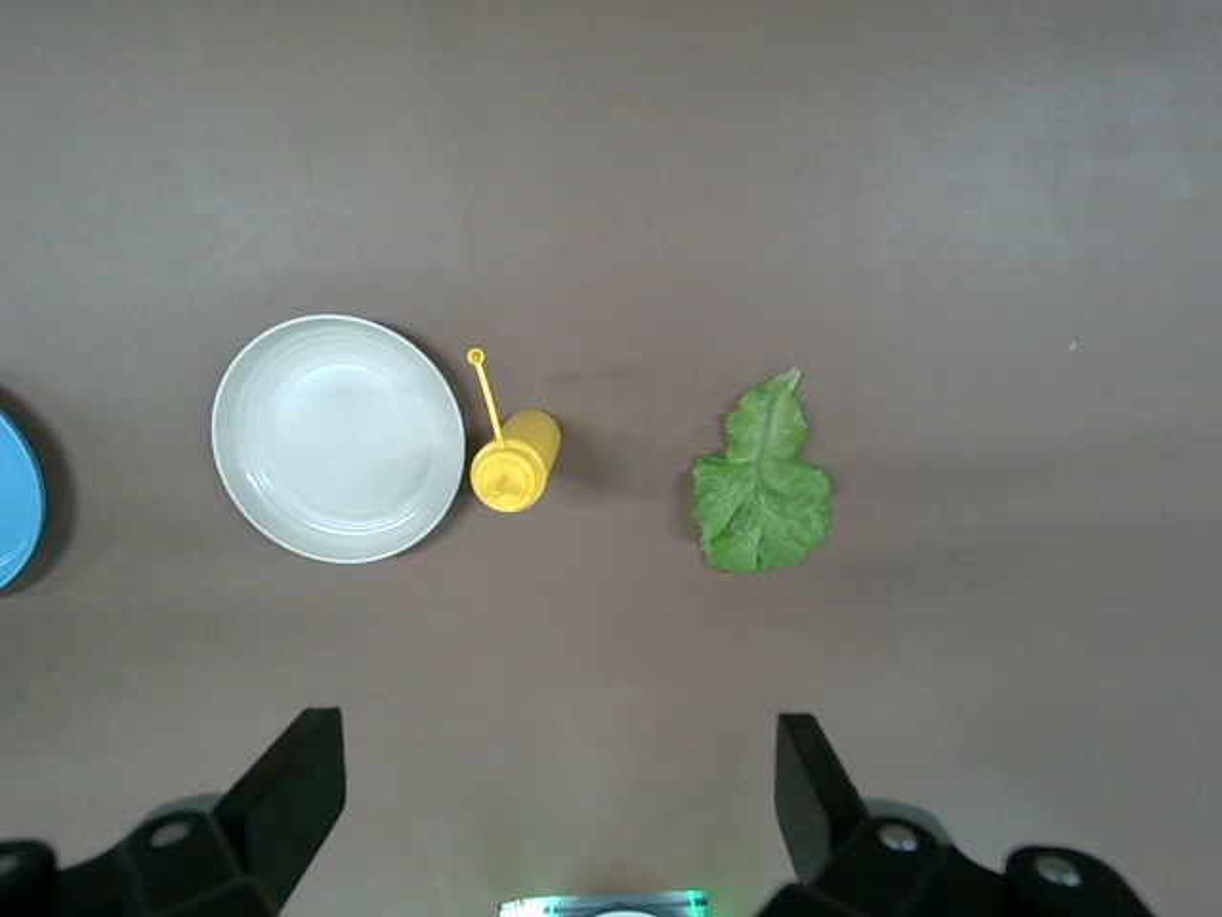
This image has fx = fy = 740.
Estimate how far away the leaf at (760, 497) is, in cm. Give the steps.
Actual size ≈ 13.5 cm
Edge pixels: (737, 411), (779, 566)
Apparent size = √((779 - 737)² + (566 - 411)²) = 161 px
Distance from the camera = focal length × actual size / apparent size = 740 × 13.5 / 161 = 62.0 cm
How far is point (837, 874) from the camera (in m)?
0.098
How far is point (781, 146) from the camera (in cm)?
55.6
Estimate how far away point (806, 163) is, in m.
0.558
